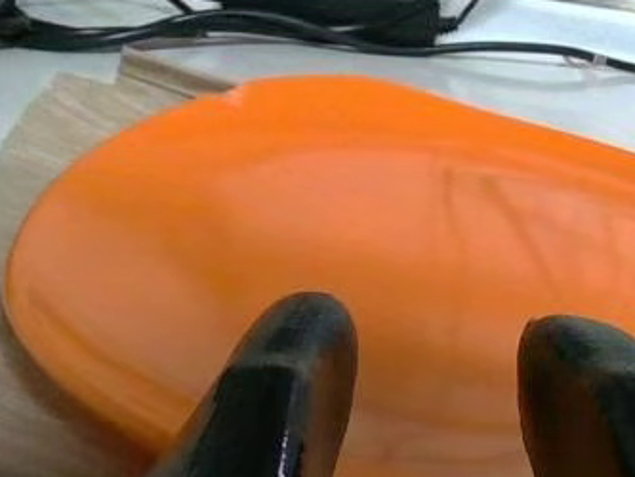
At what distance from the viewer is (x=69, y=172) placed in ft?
0.779

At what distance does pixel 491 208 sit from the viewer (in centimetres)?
24.8

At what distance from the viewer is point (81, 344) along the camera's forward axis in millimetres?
158

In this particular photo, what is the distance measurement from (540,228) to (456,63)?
0.863ft

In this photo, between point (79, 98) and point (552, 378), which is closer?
point (552, 378)

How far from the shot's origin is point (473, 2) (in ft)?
1.644

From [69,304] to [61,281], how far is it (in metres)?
0.011

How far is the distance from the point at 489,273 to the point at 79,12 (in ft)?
1.205

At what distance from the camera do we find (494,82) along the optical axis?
1.486ft

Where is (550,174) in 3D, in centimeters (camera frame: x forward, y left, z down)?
(28.0, -8.5, -2.3)

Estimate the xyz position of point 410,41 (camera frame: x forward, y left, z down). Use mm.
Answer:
(491, -59, -123)

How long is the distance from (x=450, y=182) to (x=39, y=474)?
0.569 ft

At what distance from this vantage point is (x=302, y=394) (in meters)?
0.073

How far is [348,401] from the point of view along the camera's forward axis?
9.9 centimetres

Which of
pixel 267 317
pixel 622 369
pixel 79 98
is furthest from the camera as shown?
pixel 79 98

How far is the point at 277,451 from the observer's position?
0.065 meters

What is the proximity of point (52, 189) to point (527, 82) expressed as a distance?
317 mm

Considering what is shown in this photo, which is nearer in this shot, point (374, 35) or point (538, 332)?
point (538, 332)

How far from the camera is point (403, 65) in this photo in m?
0.472

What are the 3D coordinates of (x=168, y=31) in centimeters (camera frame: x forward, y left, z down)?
(45.4, 8.4, -11.7)

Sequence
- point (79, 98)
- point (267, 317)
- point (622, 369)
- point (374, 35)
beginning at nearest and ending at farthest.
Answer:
point (622, 369)
point (267, 317)
point (79, 98)
point (374, 35)

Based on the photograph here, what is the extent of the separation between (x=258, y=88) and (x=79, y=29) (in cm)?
17.9

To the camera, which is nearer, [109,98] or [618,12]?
[109,98]
